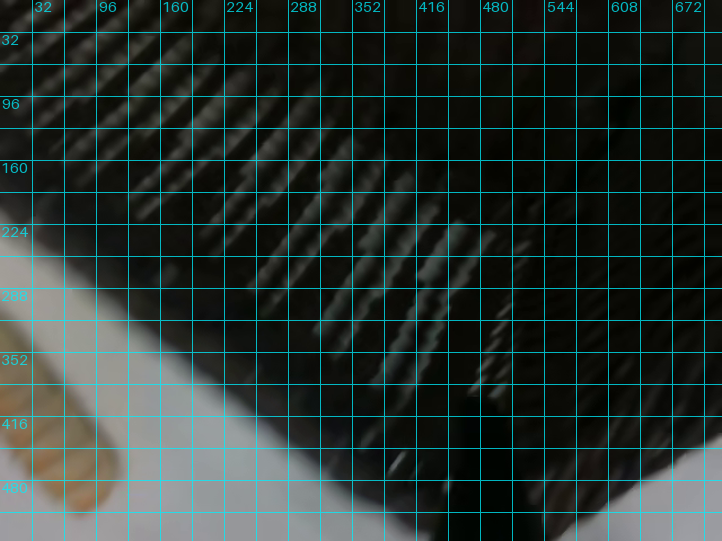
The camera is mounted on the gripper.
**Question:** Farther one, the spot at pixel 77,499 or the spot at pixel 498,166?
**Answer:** the spot at pixel 77,499

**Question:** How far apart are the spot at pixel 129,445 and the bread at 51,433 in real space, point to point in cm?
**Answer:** 6.6 cm

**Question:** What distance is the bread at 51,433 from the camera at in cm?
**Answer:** 45.9 cm

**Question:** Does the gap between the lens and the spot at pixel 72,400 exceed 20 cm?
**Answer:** yep

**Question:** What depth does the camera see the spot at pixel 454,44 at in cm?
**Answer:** 20.3 cm

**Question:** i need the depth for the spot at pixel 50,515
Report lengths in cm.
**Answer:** 54.4 cm

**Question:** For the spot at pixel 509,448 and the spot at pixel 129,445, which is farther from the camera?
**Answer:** the spot at pixel 129,445

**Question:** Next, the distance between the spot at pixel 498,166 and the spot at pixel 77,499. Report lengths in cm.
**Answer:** 39.9 cm

